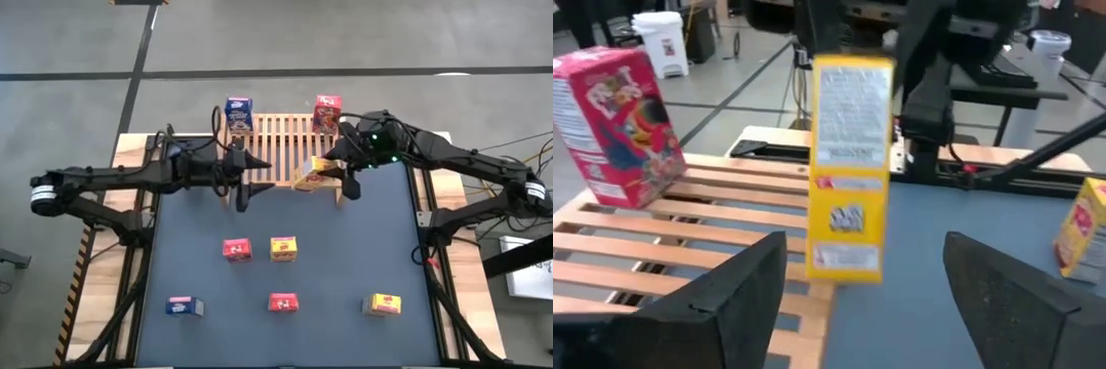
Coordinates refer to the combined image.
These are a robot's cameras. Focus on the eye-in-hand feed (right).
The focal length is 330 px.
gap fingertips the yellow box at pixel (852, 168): 0.071 m
